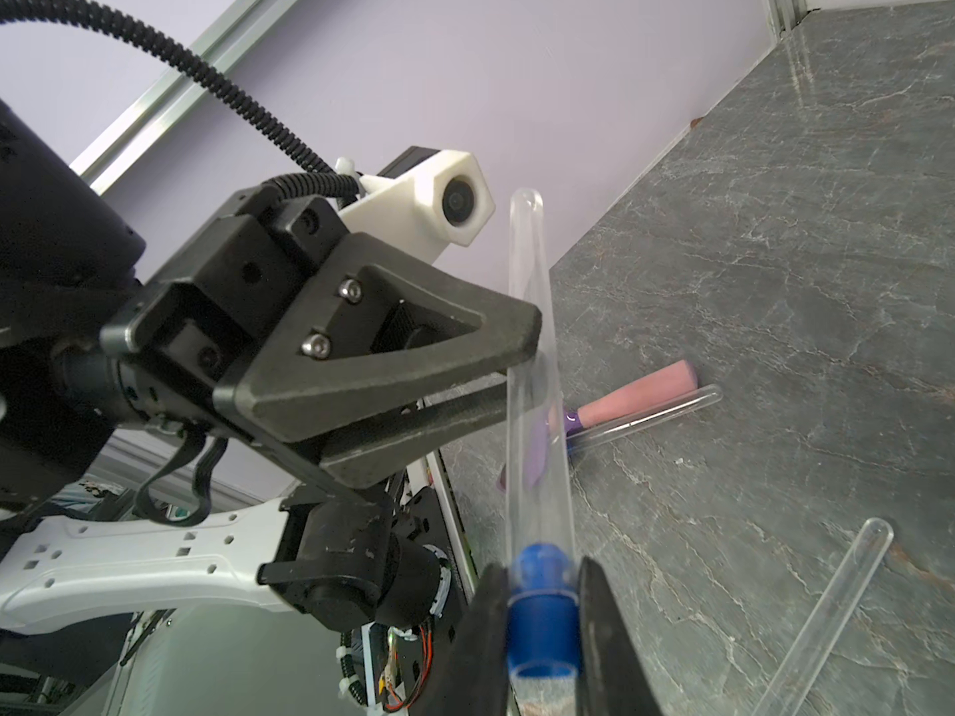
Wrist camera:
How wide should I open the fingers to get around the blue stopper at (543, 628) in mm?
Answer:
12
